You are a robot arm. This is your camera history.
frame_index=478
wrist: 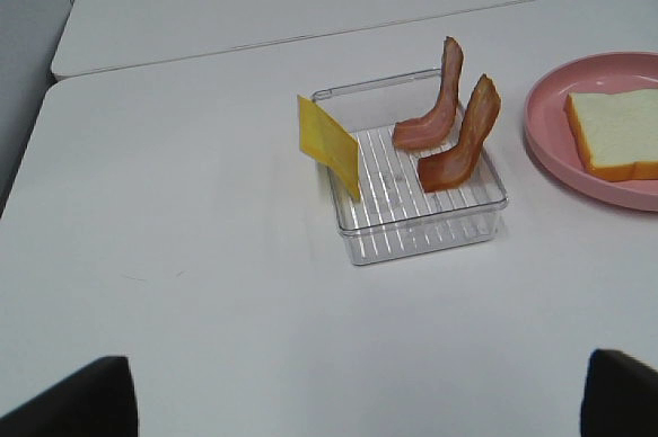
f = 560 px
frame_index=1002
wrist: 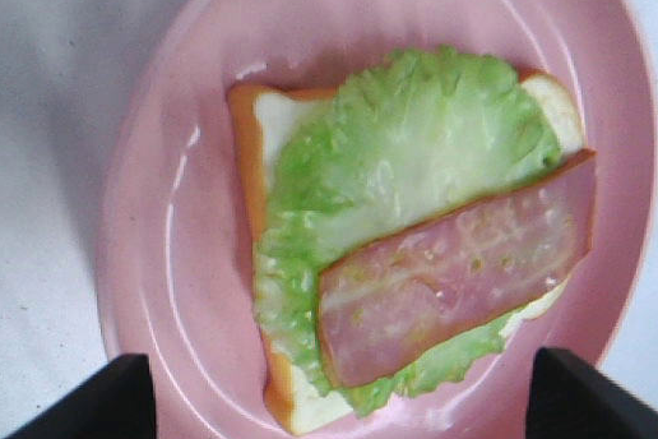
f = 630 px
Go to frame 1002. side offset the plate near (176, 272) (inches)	1.9 left
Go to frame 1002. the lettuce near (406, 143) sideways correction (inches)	0.8 right
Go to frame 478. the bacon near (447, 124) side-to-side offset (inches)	3.6 right
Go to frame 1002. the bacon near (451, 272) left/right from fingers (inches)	1.5 right
